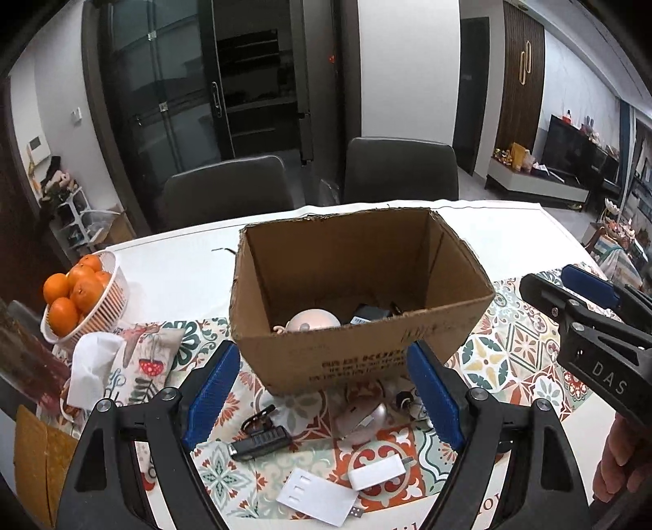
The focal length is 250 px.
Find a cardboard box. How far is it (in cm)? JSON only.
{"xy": [404, 256], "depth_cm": 33.2}
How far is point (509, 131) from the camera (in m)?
1.745
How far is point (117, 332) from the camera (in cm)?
27.5
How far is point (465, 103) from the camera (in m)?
2.180
